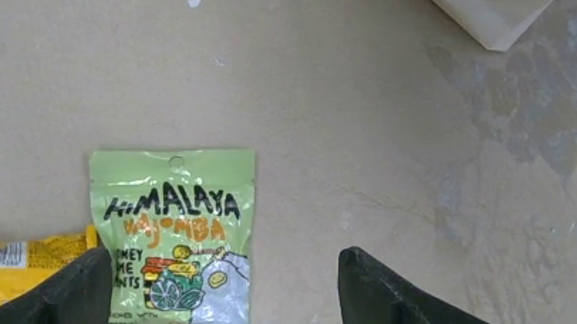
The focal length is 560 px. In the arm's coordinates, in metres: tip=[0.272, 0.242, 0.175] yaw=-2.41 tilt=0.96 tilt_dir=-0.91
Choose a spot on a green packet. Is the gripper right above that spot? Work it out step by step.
Green packet: at (172, 212)
Spot straight below the gripper: (195, 247)
Offset right in the picture ≈ -0.013 m
Offset up in the picture ≈ 0.018 m
Picture right, in the arm's axes = (cos(yaw), sin(yaw)) = (cos(-2.41), sin(-2.41)) = (-0.744, -0.668)
Picture up, in the arm's axes = (-sin(yaw), cos(yaw)) = (0.668, -0.744)
Move = offset right × picture right + offset up × picture up = -0.013 × (-0.744, -0.668) + 0.018 × (0.668, -0.744) = (0.022, -0.005) m
New position = tip + move = (0.272, 0.242) + (0.022, -0.005) = (0.294, 0.237) m
Length of the move = √(0.022² + (-0.005)²) = 0.023 m
Lined up (within 0.02 m)? 0.023 ≥ 0.02, so no
